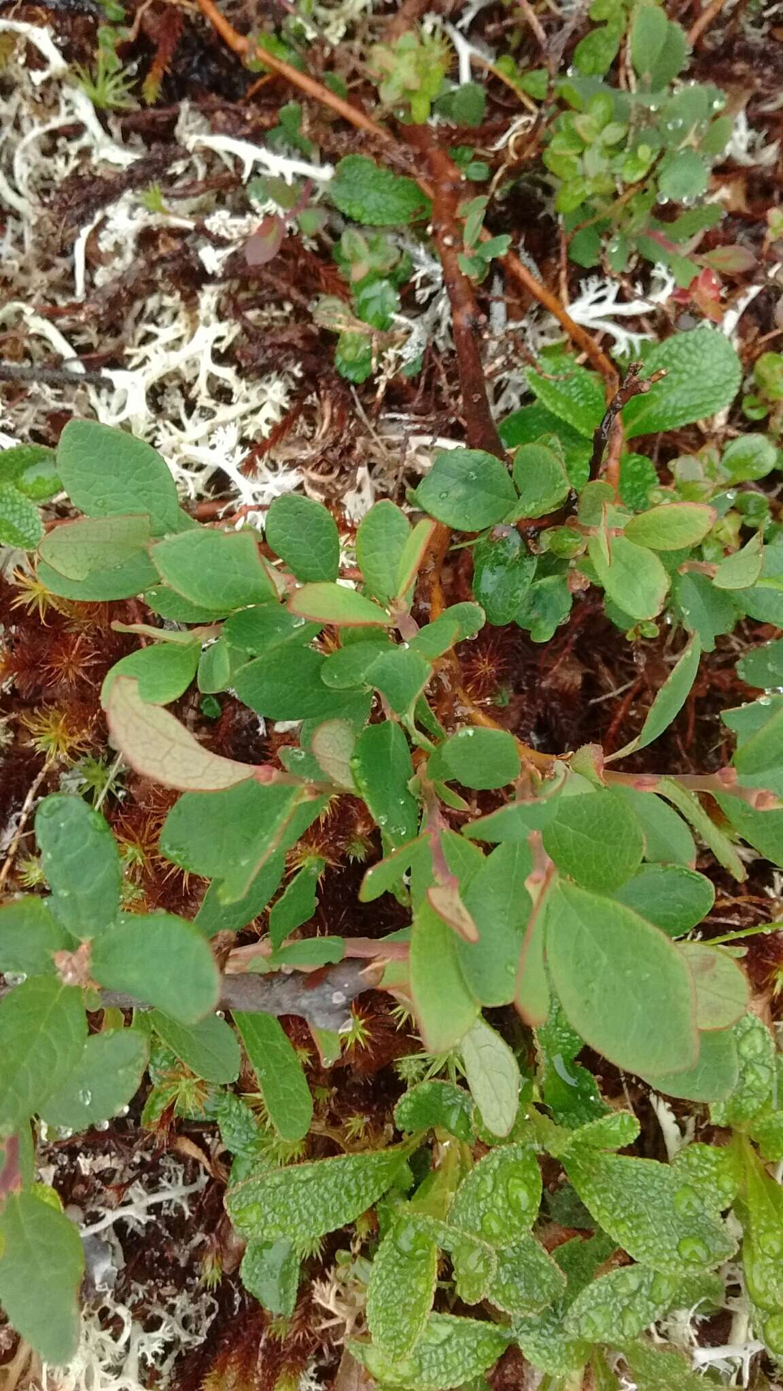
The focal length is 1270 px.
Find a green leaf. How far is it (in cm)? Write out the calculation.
Position in the image: (620, 982)
Edges: (556, 889), (679, 1067)
Size in the image = √((679 - 556)² + (1067 - 889)²) = 216 px
True size ≈ 2.5 cm
Distance = focal length · true size / size in the image = 1270 · 2.5 / 216 = 14.7 cm
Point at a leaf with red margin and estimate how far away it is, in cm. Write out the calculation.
Position in the image: (166, 744)
Edges: (107, 706), (233, 786)
Size in the image = √((233 - 107)² + (786 - 706)²) = 149 px
True size ≈ 1.7 cm
Distance = focal length · true size / size in the image = 1270 · 1.7 / 149 = 14.5 cm
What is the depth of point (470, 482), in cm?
19.0
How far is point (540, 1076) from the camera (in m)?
0.213
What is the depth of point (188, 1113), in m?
0.220
